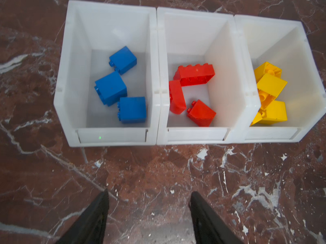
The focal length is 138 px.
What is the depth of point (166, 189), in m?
0.218
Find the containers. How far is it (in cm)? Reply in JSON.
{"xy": [110, 135], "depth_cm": 18.8}
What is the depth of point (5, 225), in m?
0.185
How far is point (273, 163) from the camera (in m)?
0.248
